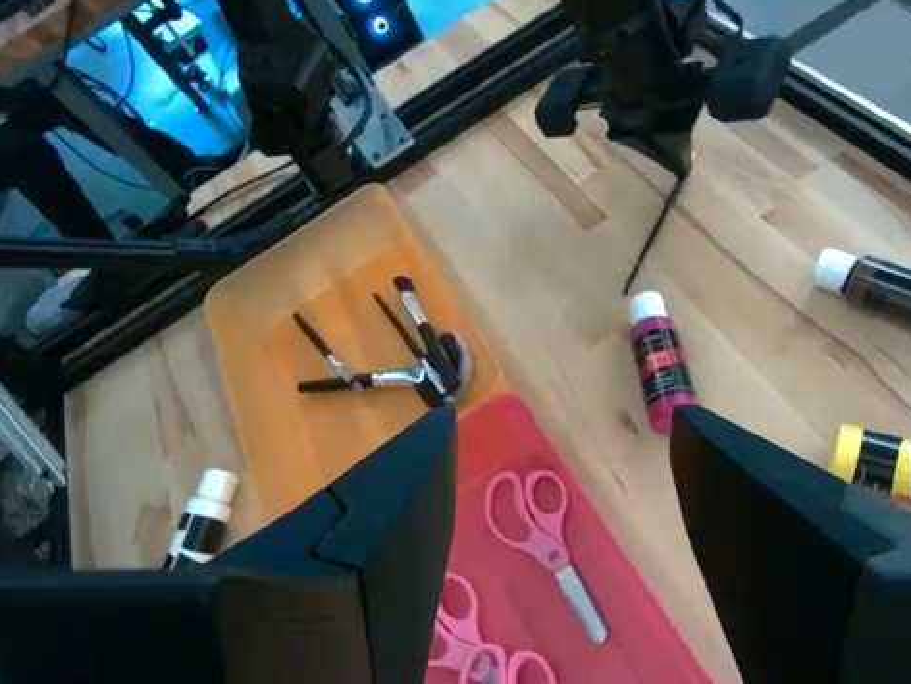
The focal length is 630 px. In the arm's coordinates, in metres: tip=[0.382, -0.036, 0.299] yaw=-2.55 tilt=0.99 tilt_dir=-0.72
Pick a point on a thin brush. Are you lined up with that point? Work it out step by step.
Thin brush: at (657, 220)
Going straight down, the gripper lands at: (733, 650)
Offset right in the picture ≈ -0.004 m
Offset up in the picture ≈ 0.318 m
Picture right, in the arm's axes = (cos(yaw), sin(yaw)) = (cos(-2.55), sin(-2.55)) = (-0.830, -0.558)
Picture up, in the arm's axes = (-sin(yaw), cos(yaw)) = (0.558, -0.830)
Move = offset right × picture right + offset up × picture up = -0.004 × (-0.830, -0.558) + 0.318 × (0.558, -0.830) = (0.181, -0.262) m
Target = tip + move = (0.382, -0.036) + (0.181, -0.262) = (0.563, -0.298) m
Length of the move = √(0.181² + (-0.262)²) = 0.318 m
Lined up (within 0.02 m)? 0.318 ≥ 0.02, so no
